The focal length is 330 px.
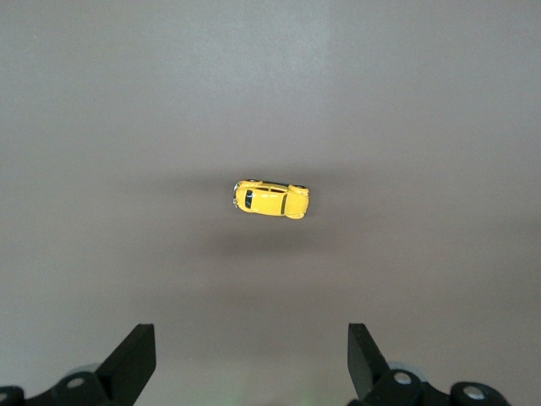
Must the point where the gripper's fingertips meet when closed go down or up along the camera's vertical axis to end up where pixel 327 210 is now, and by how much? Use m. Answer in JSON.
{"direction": "up", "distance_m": 0.057}

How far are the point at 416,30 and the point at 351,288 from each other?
0.387 meters

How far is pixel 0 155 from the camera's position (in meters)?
0.460

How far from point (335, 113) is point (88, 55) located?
33.7 cm

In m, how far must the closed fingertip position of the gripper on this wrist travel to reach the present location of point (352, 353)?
0.050

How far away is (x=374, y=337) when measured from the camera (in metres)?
0.572

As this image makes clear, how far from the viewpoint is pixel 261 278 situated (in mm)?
530

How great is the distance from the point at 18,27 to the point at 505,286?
0.812 metres

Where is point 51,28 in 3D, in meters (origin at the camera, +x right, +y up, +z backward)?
(-0.283, 0.228, -0.415)

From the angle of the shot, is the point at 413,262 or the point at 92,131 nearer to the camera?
the point at 92,131

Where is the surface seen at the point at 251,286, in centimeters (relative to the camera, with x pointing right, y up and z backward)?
(-3.5, -12.9, -53.3)

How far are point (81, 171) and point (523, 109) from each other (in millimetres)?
639

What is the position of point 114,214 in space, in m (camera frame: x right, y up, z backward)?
(-0.239, -0.012, -0.491)

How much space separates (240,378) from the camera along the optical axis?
1.937ft

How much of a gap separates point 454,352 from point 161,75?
0.665 meters

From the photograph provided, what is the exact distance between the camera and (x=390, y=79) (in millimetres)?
445

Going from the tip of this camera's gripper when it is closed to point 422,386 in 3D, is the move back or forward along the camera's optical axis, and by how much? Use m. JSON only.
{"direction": "back", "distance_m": 0.063}

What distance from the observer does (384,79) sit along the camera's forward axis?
0.445 metres

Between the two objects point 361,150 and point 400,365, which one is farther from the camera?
point 400,365

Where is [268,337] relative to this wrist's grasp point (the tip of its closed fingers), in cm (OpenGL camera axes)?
(0.2, -16.3, -40.0)

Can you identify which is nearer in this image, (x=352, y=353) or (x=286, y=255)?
(x=352, y=353)

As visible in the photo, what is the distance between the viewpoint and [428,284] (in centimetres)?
54.2

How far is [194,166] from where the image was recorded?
1.552 ft

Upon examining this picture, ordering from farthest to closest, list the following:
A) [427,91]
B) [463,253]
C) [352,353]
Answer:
[463,253] → [427,91] → [352,353]

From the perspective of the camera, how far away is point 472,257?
1.738 ft

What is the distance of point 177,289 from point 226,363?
0.168 metres

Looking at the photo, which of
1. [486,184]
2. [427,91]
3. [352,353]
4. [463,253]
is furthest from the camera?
[463,253]
